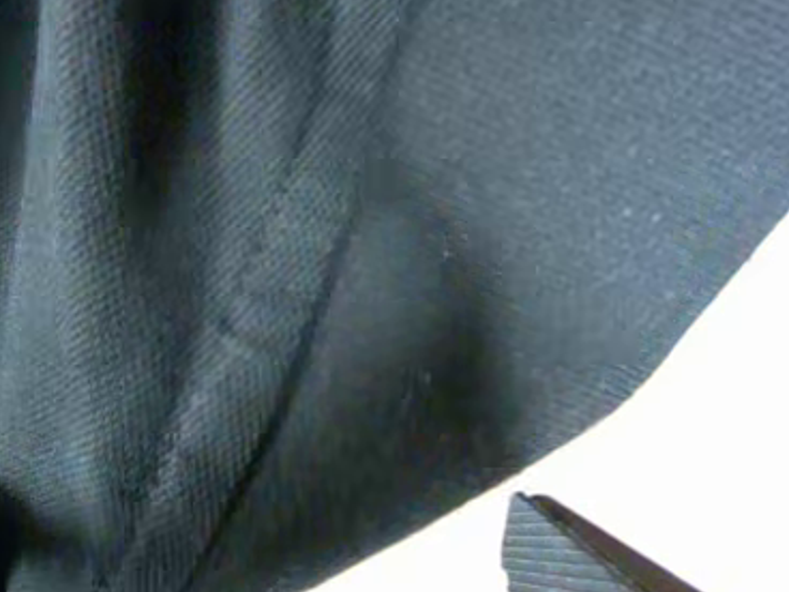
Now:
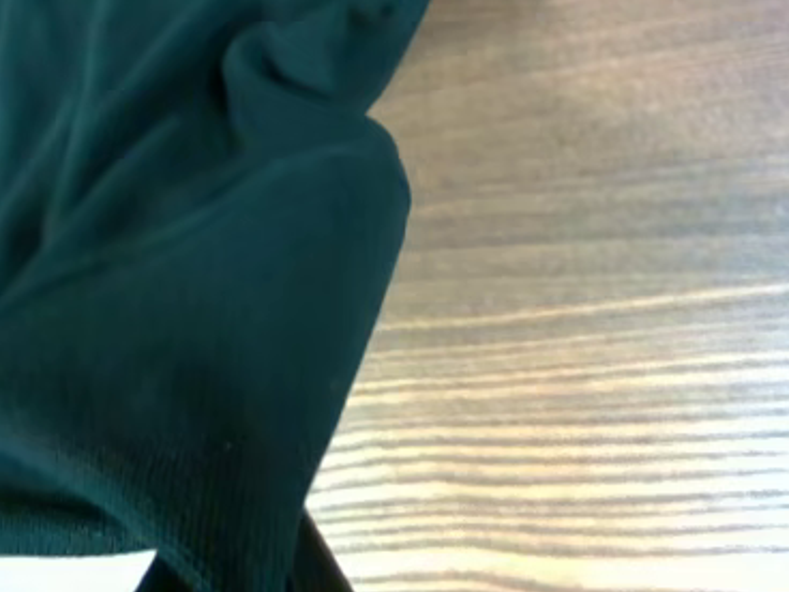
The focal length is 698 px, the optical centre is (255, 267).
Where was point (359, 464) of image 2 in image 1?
out of view
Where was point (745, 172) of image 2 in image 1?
out of view
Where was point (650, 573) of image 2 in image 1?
out of view
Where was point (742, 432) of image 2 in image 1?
out of view
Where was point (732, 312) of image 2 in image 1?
out of view
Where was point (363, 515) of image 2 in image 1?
out of view
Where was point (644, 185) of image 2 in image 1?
out of view
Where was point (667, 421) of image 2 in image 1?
out of view
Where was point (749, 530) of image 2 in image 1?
out of view
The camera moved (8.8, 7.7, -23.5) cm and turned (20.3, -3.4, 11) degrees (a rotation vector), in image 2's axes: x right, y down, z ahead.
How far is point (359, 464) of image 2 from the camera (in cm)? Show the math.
In image 1: out of view, so can't triangulate
Depth ≈ 31.8 cm
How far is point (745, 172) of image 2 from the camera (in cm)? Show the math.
In image 1: out of view, so can't triangulate
Depth ≈ 26.0 cm
